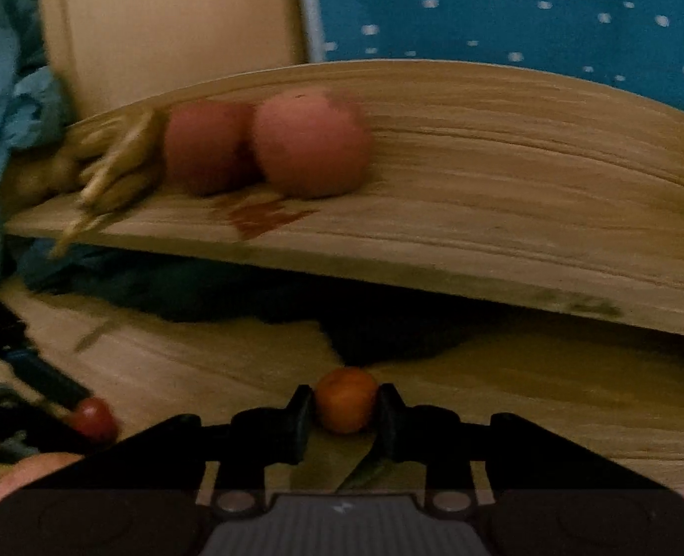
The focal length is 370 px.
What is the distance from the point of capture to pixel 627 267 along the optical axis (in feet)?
0.406

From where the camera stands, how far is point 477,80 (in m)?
0.177

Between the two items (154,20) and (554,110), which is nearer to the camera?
(554,110)

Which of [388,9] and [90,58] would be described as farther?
[90,58]

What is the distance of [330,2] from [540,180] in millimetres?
172

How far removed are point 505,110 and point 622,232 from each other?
92 mm

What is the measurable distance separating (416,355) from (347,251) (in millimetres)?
69

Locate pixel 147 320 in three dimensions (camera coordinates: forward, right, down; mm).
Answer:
(228, -134, 27)

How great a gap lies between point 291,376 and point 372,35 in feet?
0.694

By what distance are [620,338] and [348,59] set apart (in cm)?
24.4

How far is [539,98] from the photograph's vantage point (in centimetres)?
16.8

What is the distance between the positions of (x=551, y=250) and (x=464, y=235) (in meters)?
0.039

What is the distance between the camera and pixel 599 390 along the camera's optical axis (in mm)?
147

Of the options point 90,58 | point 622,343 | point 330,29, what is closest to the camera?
point 622,343

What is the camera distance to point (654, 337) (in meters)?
0.163

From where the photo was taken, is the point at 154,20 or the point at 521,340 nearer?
the point at 521,340

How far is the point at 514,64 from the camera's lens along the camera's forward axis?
180 mm

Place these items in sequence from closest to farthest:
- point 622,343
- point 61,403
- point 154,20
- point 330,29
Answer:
point 61,403, point 622,343, point 330,29, point 154,20

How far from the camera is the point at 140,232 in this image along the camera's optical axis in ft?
0.637

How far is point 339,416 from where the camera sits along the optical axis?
12.9cm

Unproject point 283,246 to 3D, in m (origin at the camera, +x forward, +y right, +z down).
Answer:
(0.160, -0.025, -0.014)

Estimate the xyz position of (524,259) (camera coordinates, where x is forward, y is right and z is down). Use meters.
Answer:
(0.135, 0.073, -0.008)

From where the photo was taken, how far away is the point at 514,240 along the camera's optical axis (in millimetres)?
144
